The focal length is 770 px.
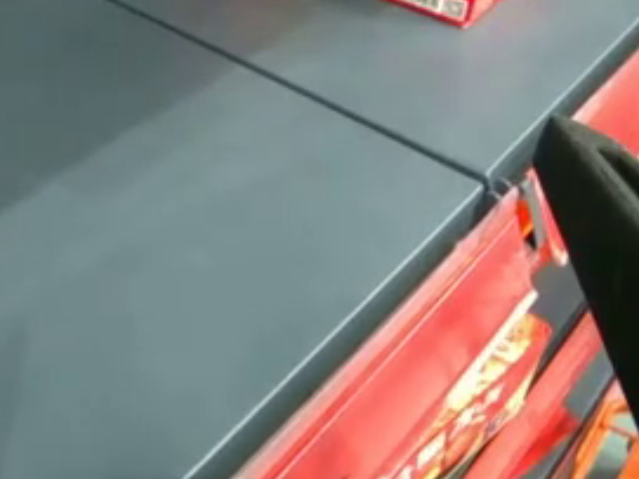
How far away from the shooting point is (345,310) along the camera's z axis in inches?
9.52

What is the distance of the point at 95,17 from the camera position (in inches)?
13.87

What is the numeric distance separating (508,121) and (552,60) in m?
0.056

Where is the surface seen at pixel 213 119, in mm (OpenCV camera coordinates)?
(-42, -47, 301)

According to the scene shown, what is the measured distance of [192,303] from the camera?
235 millimetres

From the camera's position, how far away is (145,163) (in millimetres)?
277

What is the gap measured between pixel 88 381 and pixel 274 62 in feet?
0.575

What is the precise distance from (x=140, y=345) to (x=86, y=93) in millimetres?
131

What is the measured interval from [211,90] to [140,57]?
41 millimetres

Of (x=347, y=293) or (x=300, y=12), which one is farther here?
(x=300, y=12)

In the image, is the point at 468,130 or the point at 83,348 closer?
the point at 83,348

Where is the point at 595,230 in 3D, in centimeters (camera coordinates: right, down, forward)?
(3.8, -0.2, 11.7)

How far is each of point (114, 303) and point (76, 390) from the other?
1.24 inches

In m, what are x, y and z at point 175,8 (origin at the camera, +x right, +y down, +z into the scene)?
(-0.069, -0.112, 0.362)

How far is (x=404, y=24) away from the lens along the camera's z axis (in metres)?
0.365

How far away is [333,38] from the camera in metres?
0.351

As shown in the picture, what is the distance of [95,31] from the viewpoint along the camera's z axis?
0.343 meters

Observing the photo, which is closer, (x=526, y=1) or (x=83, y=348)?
(x=83, y=348)

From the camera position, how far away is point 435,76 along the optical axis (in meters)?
0.334

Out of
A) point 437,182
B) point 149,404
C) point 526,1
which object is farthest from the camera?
point 526,1

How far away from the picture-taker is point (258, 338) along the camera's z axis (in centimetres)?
23.0

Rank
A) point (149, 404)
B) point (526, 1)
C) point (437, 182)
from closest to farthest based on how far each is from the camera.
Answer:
point (149, 404), point (437, 182), point (526, 1)

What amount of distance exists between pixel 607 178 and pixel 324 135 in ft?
0.622
